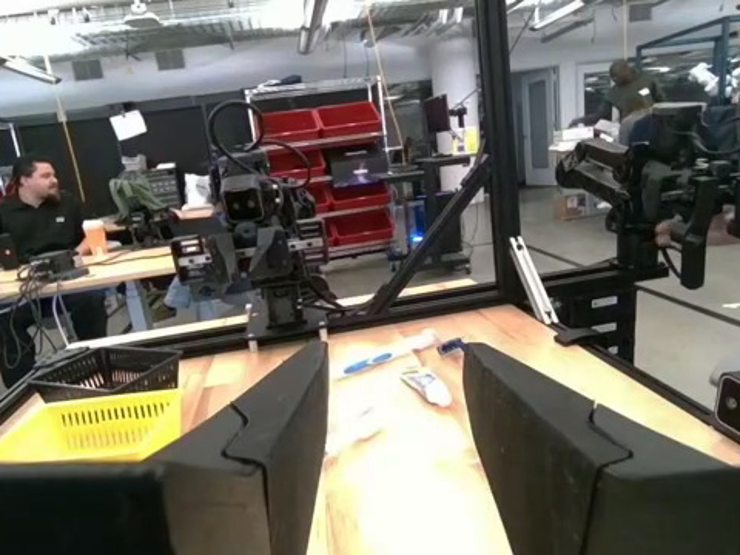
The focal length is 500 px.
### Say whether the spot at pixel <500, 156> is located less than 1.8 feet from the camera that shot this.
No.

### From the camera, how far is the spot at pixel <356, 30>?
Roughly 15.3 feet.

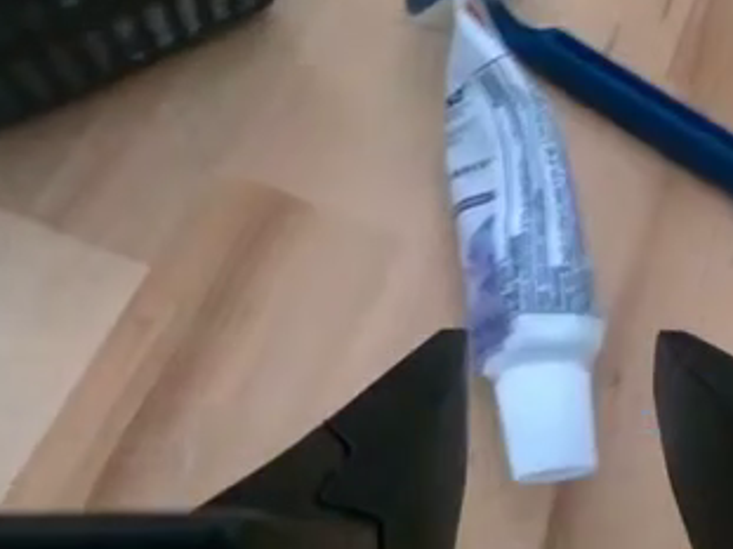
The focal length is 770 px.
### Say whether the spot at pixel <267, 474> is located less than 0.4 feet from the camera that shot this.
Yes.

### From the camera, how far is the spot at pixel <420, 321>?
Roughly 0.5 feet.

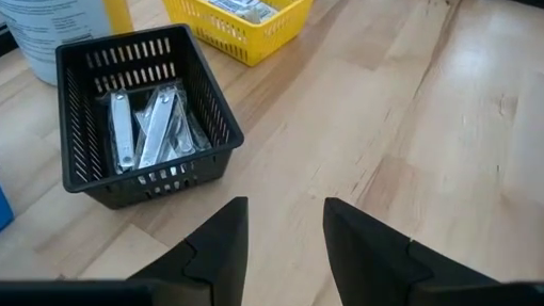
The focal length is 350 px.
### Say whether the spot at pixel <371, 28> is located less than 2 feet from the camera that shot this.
Yes.

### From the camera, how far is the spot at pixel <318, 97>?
Roughly 1.1 feet.

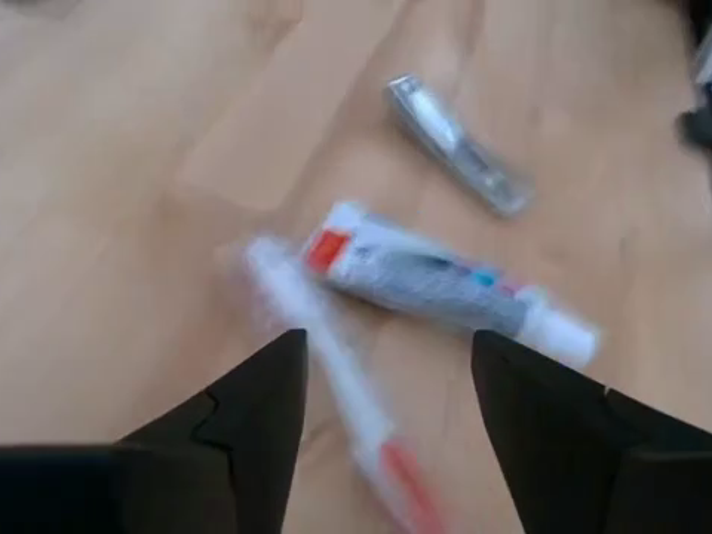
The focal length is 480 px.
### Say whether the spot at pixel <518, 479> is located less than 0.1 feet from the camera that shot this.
No.

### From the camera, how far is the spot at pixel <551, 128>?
Roughly 0.8 feet.

